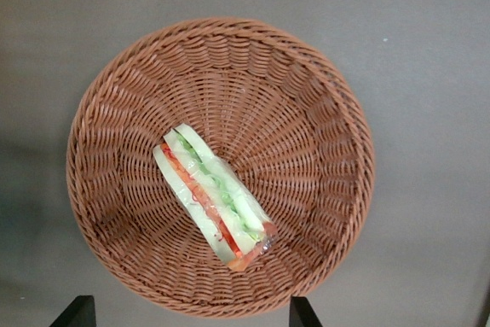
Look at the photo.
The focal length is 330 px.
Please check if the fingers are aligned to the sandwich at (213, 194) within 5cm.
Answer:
yes
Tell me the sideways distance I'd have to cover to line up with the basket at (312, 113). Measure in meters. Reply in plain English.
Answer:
Lining my fingers up with the basket at (312, 113) takes a sideways move of 0.10m right.
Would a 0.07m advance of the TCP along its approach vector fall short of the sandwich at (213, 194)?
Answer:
yes
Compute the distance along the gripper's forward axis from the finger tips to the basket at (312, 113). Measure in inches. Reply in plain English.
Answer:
Along where the gripper points, the separation between its tips and the basket at (312, 113) is 7in.
